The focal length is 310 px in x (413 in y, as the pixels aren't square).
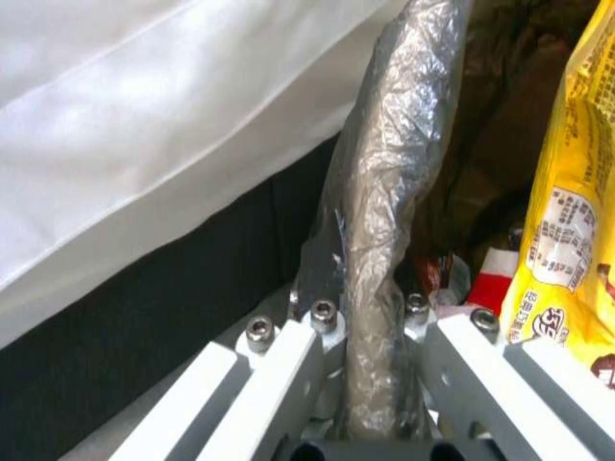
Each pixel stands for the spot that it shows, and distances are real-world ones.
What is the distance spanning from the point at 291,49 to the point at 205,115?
0.046 meters

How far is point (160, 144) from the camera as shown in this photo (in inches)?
4.82

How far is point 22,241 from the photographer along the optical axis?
0.119 m

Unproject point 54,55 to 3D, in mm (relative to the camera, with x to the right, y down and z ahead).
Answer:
(-75, -40, 91)

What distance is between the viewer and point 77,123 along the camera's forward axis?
10.3 cm

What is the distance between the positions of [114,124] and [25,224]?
0.154 feet

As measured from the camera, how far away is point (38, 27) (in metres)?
0.086

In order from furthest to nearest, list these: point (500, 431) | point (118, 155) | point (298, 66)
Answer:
point (298, 66) > point (118, 155) > point (500, 431)

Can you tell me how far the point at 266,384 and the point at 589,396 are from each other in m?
0.067

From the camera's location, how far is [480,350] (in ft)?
0.236

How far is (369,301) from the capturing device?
85 millimetres

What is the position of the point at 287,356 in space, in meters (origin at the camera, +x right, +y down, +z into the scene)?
(-0.005, 0.022, 0.075)

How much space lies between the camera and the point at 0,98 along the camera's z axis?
9.1 centimetres

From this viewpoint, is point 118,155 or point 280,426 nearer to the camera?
point 280,426

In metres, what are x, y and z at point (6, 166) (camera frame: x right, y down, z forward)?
(-0.099, -0.016, 0.101)

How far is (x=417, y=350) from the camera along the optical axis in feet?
0.295

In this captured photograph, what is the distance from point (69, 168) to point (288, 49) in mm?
94

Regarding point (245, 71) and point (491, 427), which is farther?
point (245, 71)

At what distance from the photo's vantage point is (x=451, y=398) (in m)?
0.077

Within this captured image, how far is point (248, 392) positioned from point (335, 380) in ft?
0.111

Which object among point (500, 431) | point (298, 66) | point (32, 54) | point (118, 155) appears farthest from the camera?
point (298, 66)

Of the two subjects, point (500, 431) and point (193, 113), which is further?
point (193, 113)

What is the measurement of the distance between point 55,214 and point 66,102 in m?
0.039
